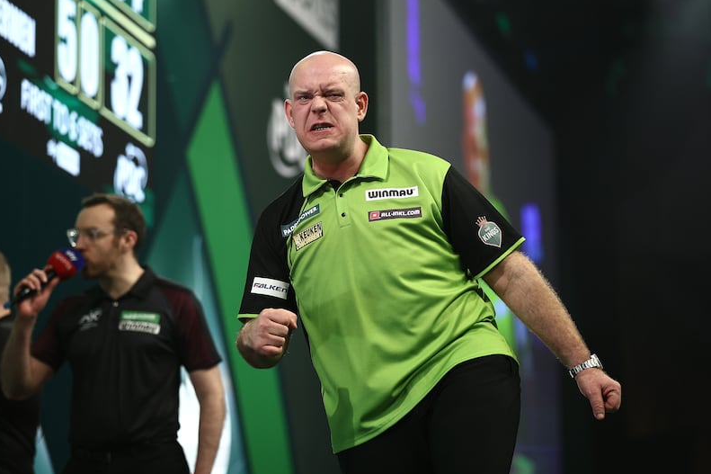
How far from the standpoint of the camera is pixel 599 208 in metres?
19.5

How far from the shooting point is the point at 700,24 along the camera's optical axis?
700 inches

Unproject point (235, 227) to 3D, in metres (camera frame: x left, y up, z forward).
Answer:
(0.63, 0.05, 10.87)

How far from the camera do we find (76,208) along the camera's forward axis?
8.19 m

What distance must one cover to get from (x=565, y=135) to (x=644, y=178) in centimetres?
147

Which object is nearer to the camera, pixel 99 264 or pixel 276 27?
pixel 99 264

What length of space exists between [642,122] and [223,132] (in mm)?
8785

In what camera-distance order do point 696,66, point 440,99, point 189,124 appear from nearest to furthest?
point 189,124 → point 440,99 → point 696,66

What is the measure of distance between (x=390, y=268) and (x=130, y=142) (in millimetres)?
4384

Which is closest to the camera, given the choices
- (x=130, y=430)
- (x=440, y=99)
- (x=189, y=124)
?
(x=130, y=430)

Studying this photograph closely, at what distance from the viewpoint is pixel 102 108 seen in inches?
335

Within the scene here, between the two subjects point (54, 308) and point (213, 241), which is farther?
point (213, 241)

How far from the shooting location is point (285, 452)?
11.5m

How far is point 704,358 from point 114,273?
37.9 feet

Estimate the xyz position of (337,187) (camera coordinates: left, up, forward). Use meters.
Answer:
(0.04, 0.12, 5.00)

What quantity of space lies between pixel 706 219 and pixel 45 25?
1089cm

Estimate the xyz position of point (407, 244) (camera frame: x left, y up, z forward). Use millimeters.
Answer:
(-119, -16, 4766)

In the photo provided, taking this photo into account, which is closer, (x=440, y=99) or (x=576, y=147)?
(x=440, y=99)

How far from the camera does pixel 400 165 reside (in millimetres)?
4988

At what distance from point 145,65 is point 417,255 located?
4.74 meters

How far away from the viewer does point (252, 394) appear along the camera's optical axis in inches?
425

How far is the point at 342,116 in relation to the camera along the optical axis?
498 cm

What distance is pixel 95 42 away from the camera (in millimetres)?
8460
